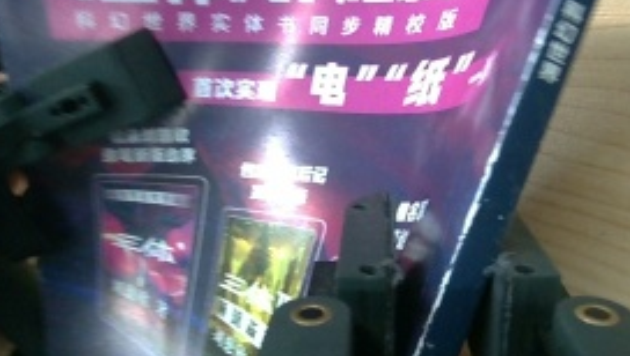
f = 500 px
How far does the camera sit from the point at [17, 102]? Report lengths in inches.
Estimated at 6.4 in.
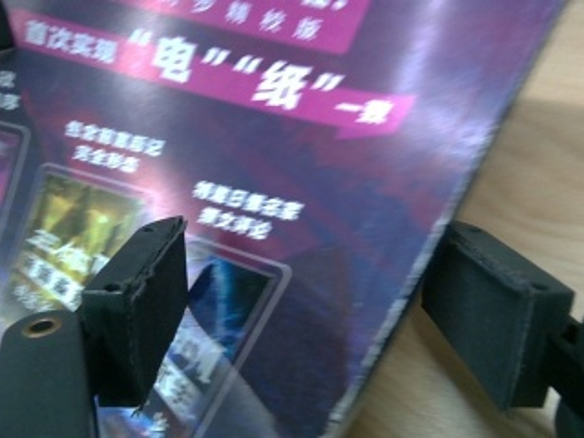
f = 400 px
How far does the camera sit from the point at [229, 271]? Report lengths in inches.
Estimated at 3.8 in.
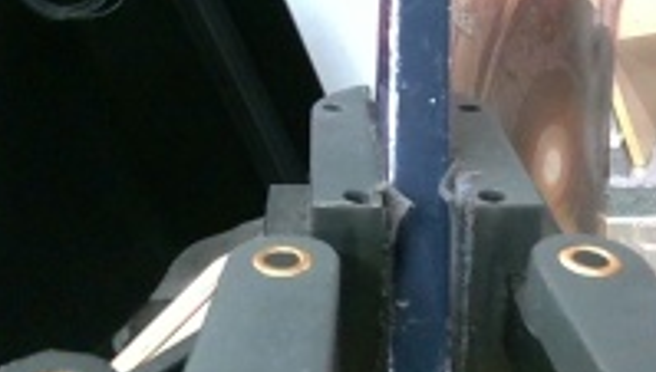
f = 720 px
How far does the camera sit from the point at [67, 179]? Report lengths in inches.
Estimated at 59.3 in.
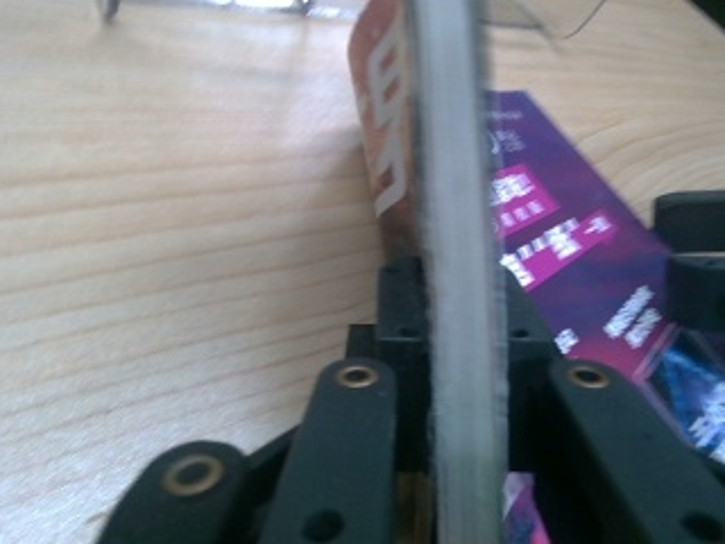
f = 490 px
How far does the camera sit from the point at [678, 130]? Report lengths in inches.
Estimated at 10.7 in.
